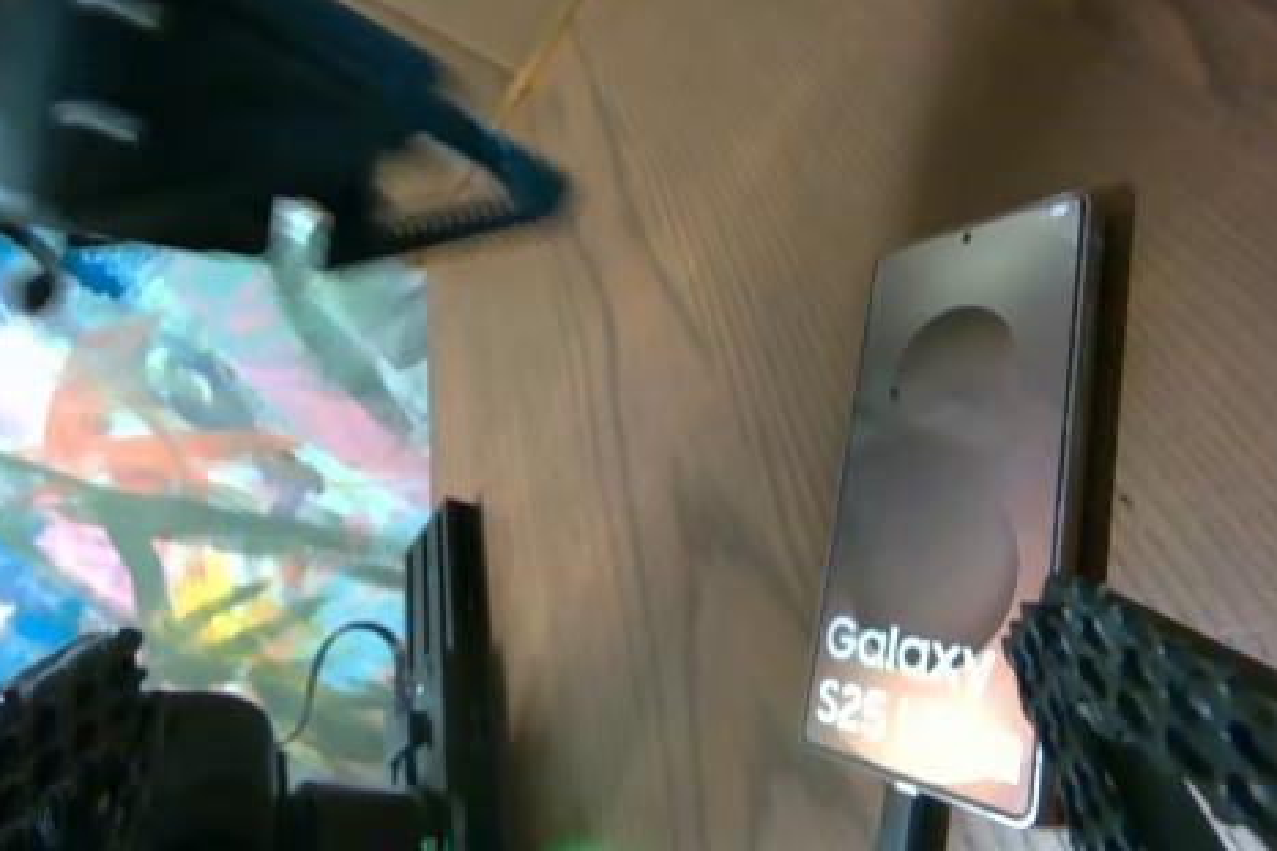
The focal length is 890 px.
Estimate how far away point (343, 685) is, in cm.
134.3
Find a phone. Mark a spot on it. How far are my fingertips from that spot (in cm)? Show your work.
Where the fingertips would meet: pixel (547, 680), depth ≈ 9.5 cm
Phone: pixel (969, 422), depth ≈ 25.0 cm
Ahead = object depth - fingertip depth = 25.0 - 9.5 = 15.5 cm
Right of the fingertips ≈ 11.9 cm
Down from the fingertips ≈ -1.6 cm
Total distance = √(ahead² + right² + down²) = √(15.5² + 11.9² + (-1.6)²) = 19.6 cm
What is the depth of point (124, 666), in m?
0.090
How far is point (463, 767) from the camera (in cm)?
40.6
